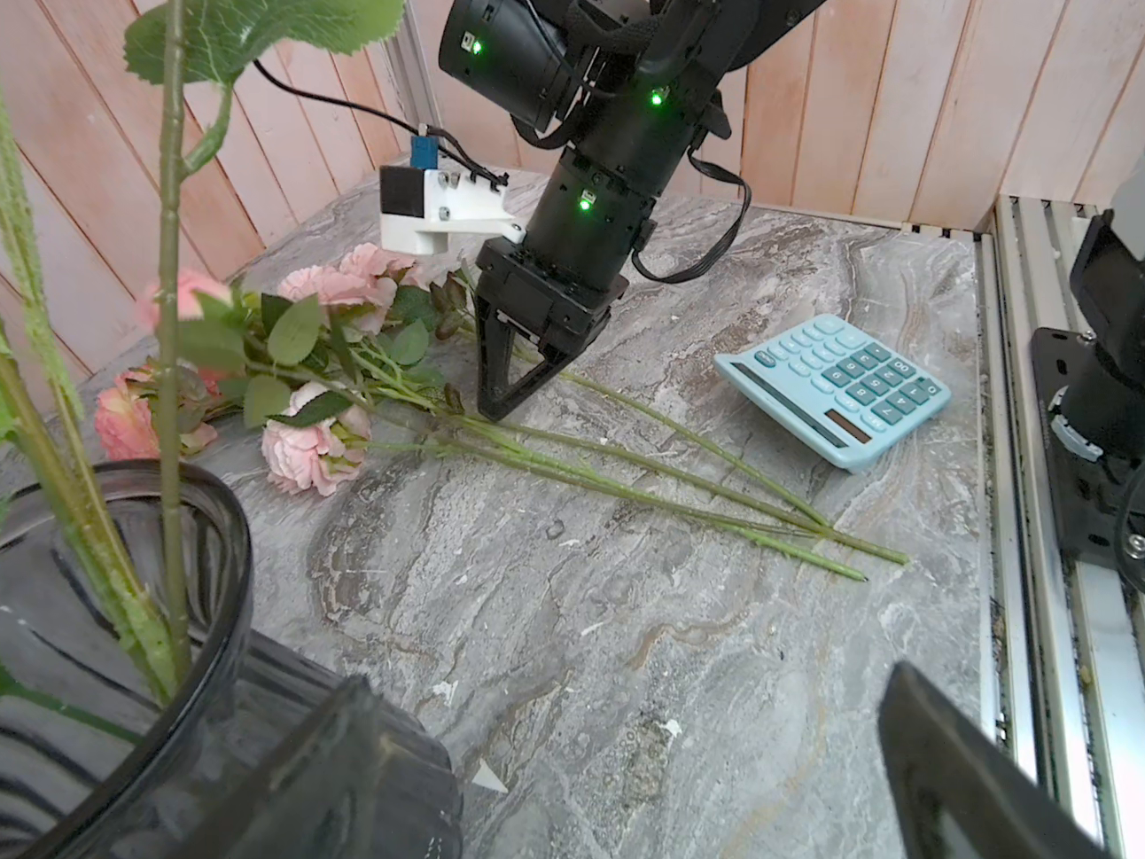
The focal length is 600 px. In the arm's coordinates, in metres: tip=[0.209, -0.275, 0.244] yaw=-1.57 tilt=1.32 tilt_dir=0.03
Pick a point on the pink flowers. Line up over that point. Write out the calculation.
Pink flowers: pixel (308, 445)
Going straight down, the gripper lands: below the picture
Offset right in the picture ≈ -0.231 m
Offset up in the picture ≈ 0.221 m
Picture right, in the arm's axes = (cos(yaw), sin(yaw)) = (cos(-1.57), sin(-1.57)) = (0.001, -1.000)
Picture up, in the arm's axes = (-sin(yaw), cos(yaw)) = (1.000, 0.001)
Move = offset right * picture right + offset up * picture up = -0.231 * (0.001, -1.000) + 0.221 * (1.000, 0.001) = (0.221, 0.231) m
New position = tip + move = (0.209, -0.275) + (0.221, 0.231) = (0.430, -0.044) m
Length of the move = sqrt(0.221^2 + 0.231^2) = 0.320 m
Lined up already (within 0.02 m)? 0.320 >= 0.02, so no
